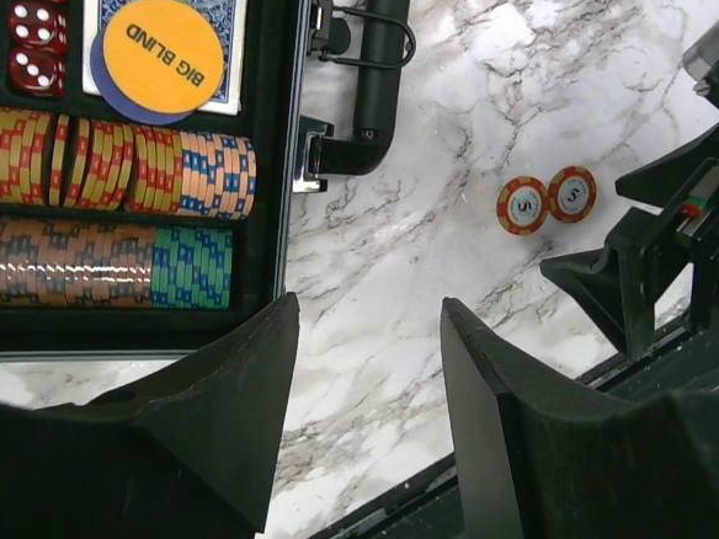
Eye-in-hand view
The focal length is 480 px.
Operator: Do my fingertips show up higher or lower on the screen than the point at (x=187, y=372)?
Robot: The fingertips are higher in the picture.
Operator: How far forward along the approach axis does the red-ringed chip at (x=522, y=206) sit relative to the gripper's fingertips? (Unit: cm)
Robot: 15cm from the fingertips.
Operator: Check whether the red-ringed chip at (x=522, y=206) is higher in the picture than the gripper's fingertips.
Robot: Yes.
